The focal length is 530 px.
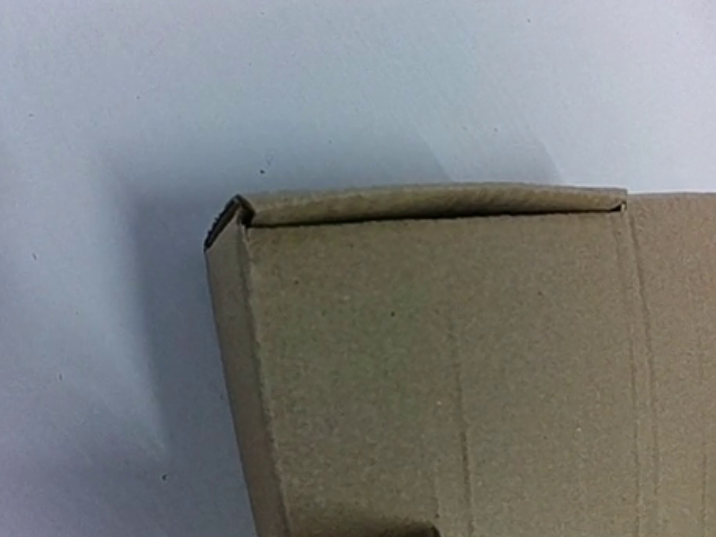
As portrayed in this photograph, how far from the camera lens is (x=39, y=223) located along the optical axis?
0.113 metres

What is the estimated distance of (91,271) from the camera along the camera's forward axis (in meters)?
0.117

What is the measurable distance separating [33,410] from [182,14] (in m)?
0.112

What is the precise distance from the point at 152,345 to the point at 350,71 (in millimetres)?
95

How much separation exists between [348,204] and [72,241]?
7.3cm

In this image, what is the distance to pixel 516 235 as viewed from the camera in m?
0.101

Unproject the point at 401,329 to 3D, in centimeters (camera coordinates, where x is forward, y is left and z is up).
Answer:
(9.1, -0.8, -1.0)

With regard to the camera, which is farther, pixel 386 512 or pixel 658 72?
pixel 658 72

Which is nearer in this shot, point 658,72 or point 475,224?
point 475,224

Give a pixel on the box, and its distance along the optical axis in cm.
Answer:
(502,403), 9.6 cm

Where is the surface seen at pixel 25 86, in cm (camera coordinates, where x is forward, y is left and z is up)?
(11.4, 8.6, 4.8)

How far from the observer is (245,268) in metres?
0.084

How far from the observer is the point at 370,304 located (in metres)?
0.089

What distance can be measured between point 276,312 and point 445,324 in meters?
0.030

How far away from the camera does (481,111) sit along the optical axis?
16.9 centimetres

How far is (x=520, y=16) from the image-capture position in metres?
0.185

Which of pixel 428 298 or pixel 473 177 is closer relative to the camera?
pixel 428 298

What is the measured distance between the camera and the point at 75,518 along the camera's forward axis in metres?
0.107
